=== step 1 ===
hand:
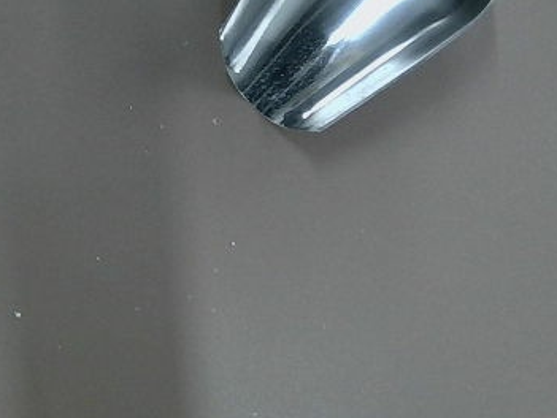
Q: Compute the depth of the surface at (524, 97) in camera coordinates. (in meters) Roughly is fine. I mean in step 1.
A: Depth: 0.37 m.
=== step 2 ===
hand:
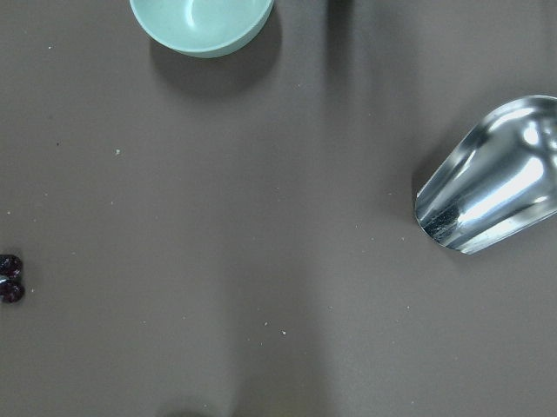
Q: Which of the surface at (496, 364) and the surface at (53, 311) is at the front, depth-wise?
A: The surface at (496, 364).
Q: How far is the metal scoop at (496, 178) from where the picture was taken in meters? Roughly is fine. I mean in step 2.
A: Maybe 0.34 m.
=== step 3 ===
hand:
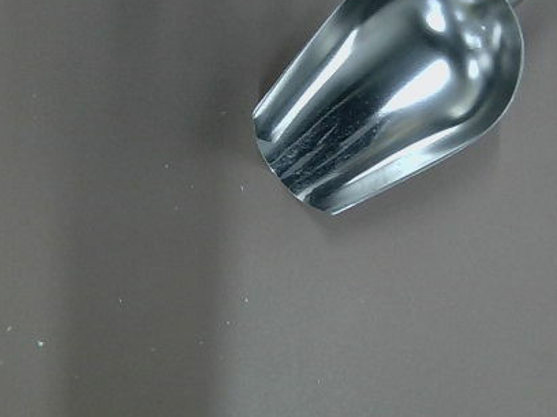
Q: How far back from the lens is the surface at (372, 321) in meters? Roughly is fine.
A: I'd say 0.35 m.
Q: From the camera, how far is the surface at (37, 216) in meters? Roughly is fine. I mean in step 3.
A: That's 0.36 m.
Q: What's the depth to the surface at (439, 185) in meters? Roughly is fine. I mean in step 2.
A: Estimated at 0.35 m.
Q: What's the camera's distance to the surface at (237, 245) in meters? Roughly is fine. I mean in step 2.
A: Approximately 0.39 m.
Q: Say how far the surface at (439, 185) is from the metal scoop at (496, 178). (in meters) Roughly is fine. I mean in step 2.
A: It comes to 0.05 m.
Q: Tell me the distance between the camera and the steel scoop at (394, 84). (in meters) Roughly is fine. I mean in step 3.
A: It's 0.32 m away.
